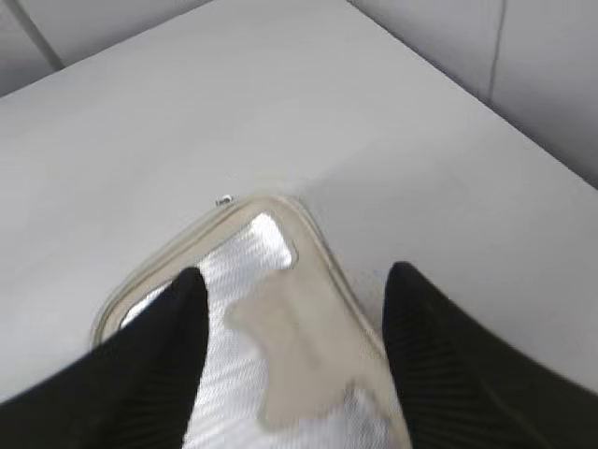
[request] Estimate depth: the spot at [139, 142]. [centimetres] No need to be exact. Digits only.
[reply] 56
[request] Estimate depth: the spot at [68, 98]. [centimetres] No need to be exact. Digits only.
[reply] 65
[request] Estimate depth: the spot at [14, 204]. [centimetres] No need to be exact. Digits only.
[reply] 55
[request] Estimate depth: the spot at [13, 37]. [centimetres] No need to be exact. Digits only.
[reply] 64
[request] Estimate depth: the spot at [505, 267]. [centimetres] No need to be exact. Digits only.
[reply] 38
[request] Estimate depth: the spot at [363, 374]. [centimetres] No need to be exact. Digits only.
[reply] 34
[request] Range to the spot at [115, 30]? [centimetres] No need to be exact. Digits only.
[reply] 70
